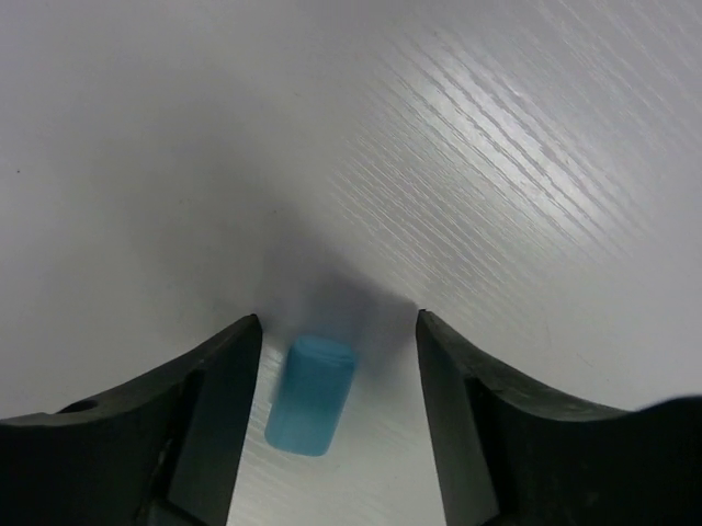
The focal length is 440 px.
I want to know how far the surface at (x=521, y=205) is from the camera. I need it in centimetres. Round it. 15 centimetres.
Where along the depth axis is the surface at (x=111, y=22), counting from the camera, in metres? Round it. The surface at (x=111, y=22) sits about 0.12 metres away.
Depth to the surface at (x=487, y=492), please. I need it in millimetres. 71 millimetres from the camera.
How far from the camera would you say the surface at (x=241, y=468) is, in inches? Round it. I'd estimate 7 inches.
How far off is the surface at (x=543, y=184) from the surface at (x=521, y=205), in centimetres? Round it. About 1 centimetre.
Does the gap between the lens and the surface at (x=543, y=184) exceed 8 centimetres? Yes.
